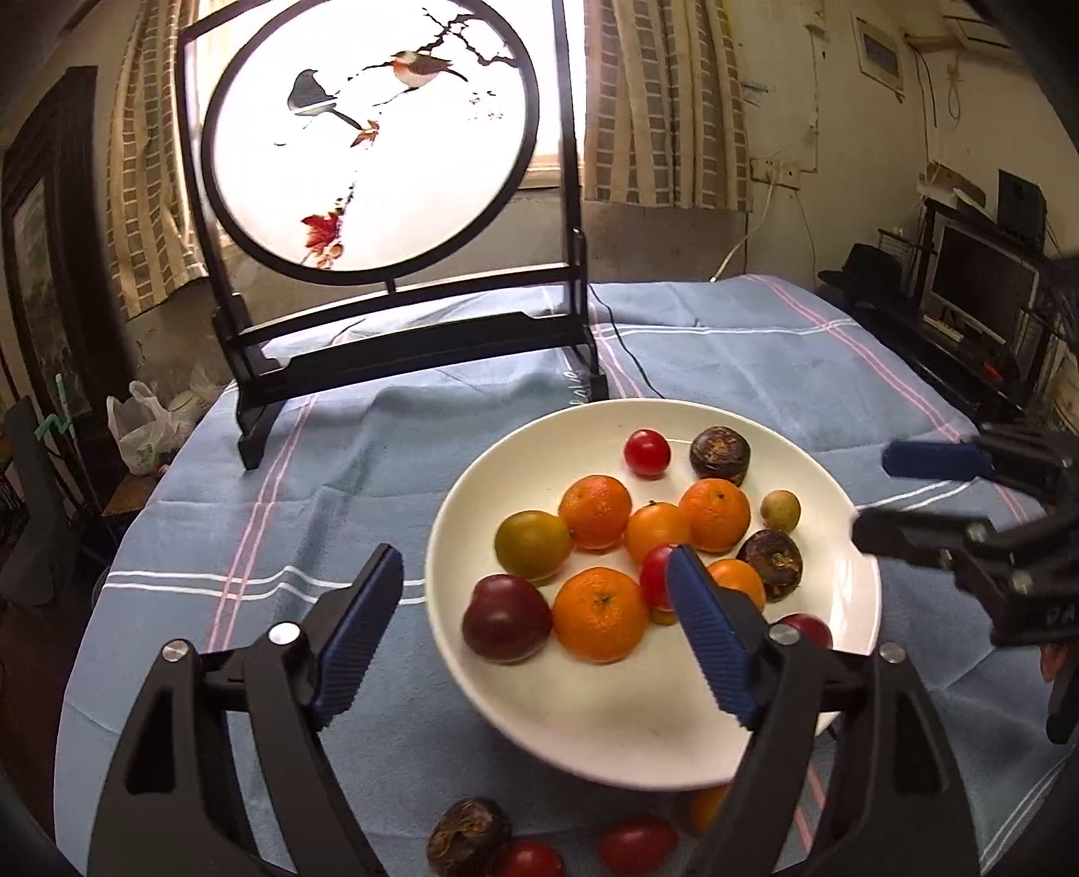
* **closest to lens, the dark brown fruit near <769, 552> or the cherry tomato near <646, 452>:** the dark brown fruit
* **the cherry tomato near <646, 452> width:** 32mm
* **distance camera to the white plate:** 152mm
